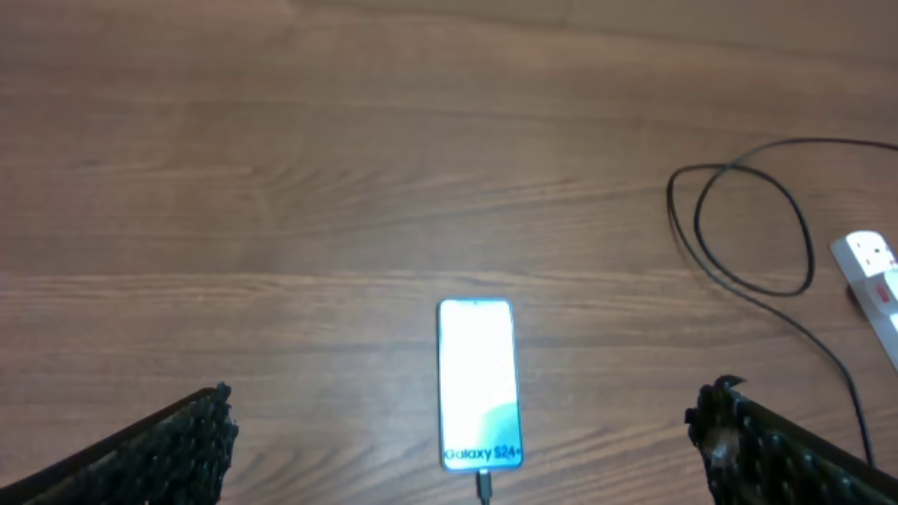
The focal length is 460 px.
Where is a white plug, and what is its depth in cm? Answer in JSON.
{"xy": [862, 251], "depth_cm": 56.1}
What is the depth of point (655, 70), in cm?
65.3
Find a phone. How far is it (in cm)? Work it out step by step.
Position in the image: (481, 434)
Edges: (477, 299), (482, 469)
Size in pixels = sqrt((482 - 477)^2 + (469 - 299)^2) = 170 px
Physical size: about 15.7 cm
Depth = focal length * physical size / size in pixels = 460 * 15.7 / 170 = 42.5 cm
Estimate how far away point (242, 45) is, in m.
0.54
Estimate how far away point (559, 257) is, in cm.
51.1
